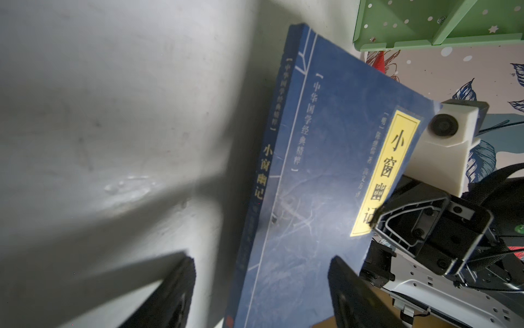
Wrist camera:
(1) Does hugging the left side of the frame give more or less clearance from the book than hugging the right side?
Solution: more
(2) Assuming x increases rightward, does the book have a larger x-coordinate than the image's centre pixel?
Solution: yes
